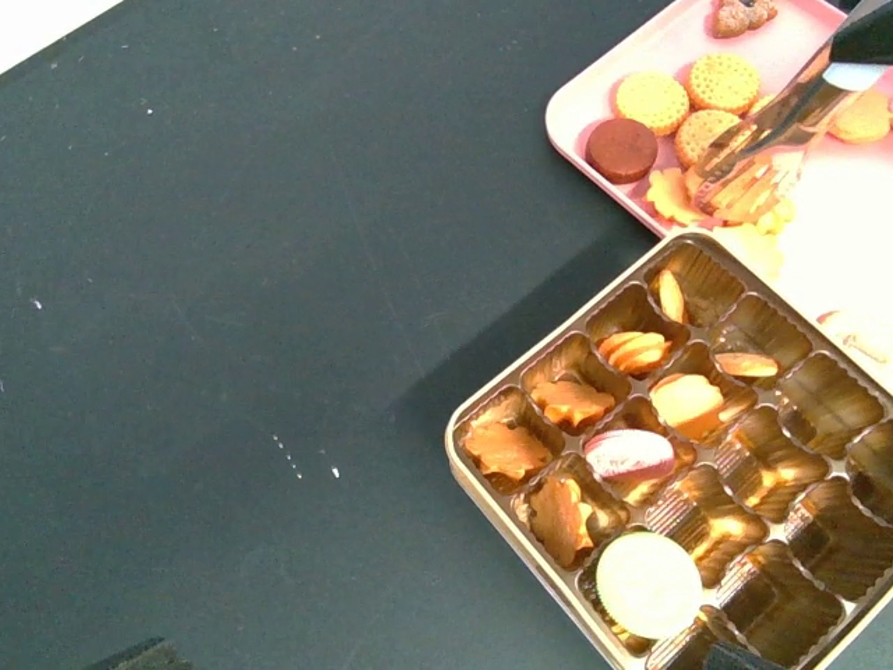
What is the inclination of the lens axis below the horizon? 69 deg
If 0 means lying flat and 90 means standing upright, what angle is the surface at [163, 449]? 0 deg
